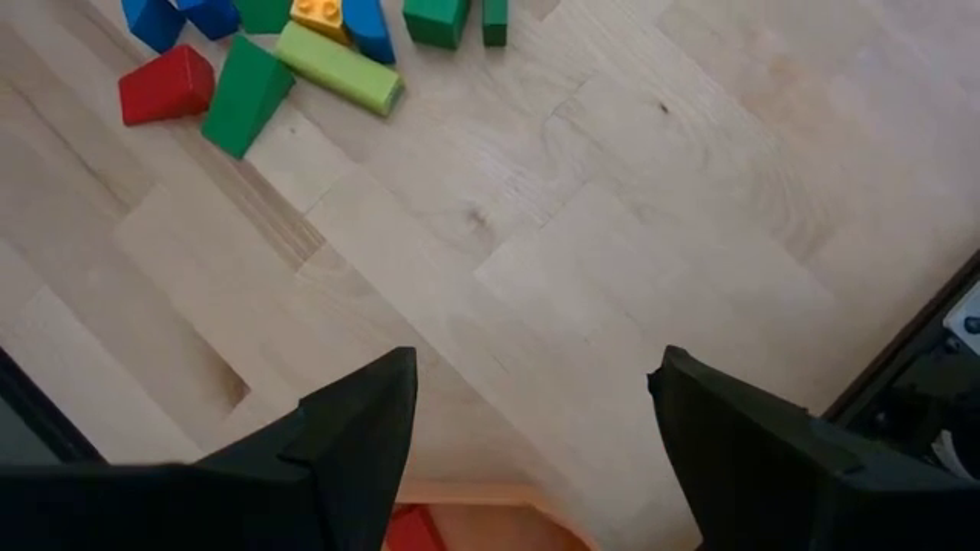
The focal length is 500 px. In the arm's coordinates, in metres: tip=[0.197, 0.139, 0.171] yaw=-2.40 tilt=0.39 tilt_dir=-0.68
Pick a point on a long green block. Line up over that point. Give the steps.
Long green block: pixel (348, 74)
Where the gripper would land: (530, 318)
Gap right in the image ≈ -0.106 m
Gap up in the image ≈ 0.142 m
Image right, in the arm's axes = (cos(yaw), sin(yaw)) = (cos(-2.40), sin(-2.40)) = (-0.737, -0.675)
Image up, in the arm's axes = (-sin(yaw), cos(yaw)) = (0.675, -0.737)
Move = gap right * image right + gap up * image up = -0.106 * (-0.737, -0.675) + 0.142 * (0.675, -0.737) = (0.174, -0.033) m
New position = tip + move = (0.197, 0.139) + (0.174, -0.033) = (0.371, 0.106) m
Length of the move = sqrt(0.174^2 + (-0.033)^2) = 0.177 m
Lined up before the move (within 0.02 m)? 0.177 >= 0.02, so no
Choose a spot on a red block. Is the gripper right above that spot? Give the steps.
Red block: pixel (169, 89)
Where the gripper would land: (530, 318)
Gap right in the image ≈ -0.210 m
Gap up in the image ≈ 0.132 m
Image right, in the arm's axes = (cos(yaw), sin(yaw)) = (cos(-2.40), sin(-2.40)) = (-0.737, -0.675)
Image up, in the arm's axes = (-sin(yaw), cos(yaw)) = (0.675, -0.737)
Move = gap right * image right + gap up * image up = -0.210 * (-0.737, -0.675) + 0.132 * (0.675, -0.737) = (0.244, 0.044) m
New position = tip + move = (0.197, 0.139) + (0.244, 0.044) = (0.441, 0.183) m
Length of the move = sqrt(0.244^2 + 0.044^2) = 0.248 m
Lined up (within 0.02 m)? 0.248 >= 0.02, so no
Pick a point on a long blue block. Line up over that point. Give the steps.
Long blue block: pixel (158, 23)
Where the gripper would land: (530, 318)
Gap right in the image ≈ -0.220 m
Gap up in the image ≈ 0.173 m
Image right, in the arm's axes = (cos(yaw), sin(yaw)) = (cos(-2.40), sin(-2.40)) = (-0.737, -0.675)
Image up, in the arm's axes = (-sin(yaw), cos(yaw)) = (0.675, -0.737)
Move = gap right * image right + gap up * image up = -0.220 * (-0.737, -0.675) + 0.173 * (0.675, -0.737) = (0.279, 0.021) m
New position = tip + move = (0.197, 0.139) + (0.279, 0.021) = (0.476, 0.160) m
Length of the move = sqrt(0.279^2 + 0.021^2) = 0.280 m
Lined up before the move (within 0.02 m)? 0.280 >= 0.02, so no
